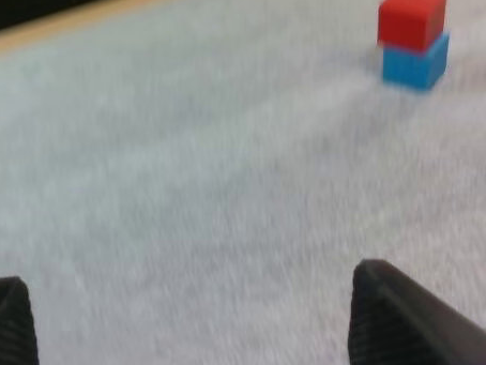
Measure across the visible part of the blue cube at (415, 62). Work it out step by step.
True span ≈ 5.1 cm
Edges: (383, 62), (445, 62)
Span in pixels = 445 - 383 = 62 px
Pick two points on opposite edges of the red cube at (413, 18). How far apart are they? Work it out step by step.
True span ≈ 5.2 cm
Edges: (379, 13), (443, 23)
Span in pixels = sqrt((443 - 379)^2 + (23 - 13)^2) = 65 px
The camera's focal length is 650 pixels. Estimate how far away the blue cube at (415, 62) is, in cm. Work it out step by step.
Depth = focal length * true span / span in pixels = 650 * 5.1 / 62 = 53.5 cm
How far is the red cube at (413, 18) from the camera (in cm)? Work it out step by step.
Depth = focal length * true span / span in pixels = 650 * 5.2 / 65 = 52.0 cm
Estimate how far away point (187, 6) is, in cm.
73.3
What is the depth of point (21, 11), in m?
0.994
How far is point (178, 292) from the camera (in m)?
0.428
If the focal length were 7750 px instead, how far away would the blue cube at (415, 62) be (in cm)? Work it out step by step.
Depth = focal length * true span / span in pixels = 7750 * 5.1 / 62 = 637.5 cm
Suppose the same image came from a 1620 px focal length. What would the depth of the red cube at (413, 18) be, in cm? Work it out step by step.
Depth = focal length * true span / span in pixels = 1620 * 5.2 / 65 = 129.6 cm
